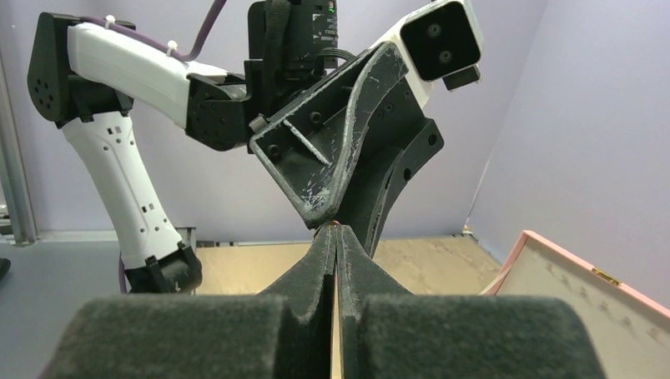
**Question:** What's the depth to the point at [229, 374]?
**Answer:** 1.2 inches

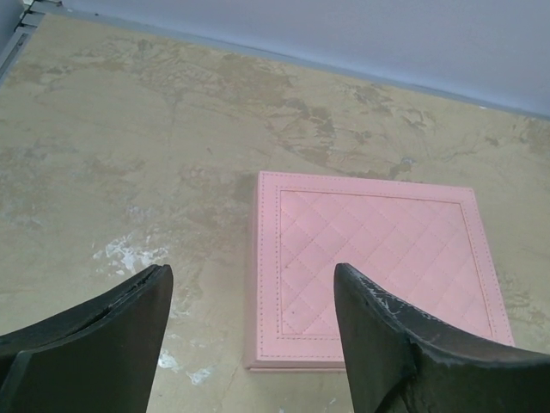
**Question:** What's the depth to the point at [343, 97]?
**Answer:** 22.1 inches

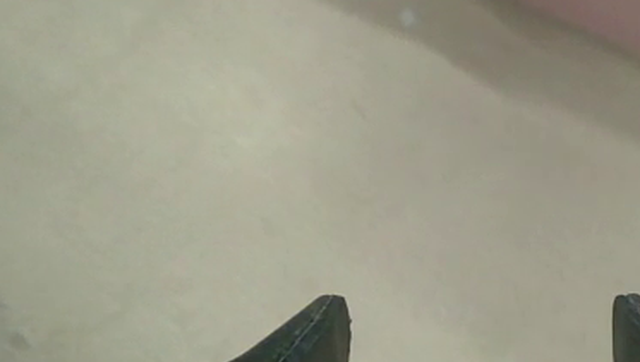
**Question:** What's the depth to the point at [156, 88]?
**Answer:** 14.1 inches

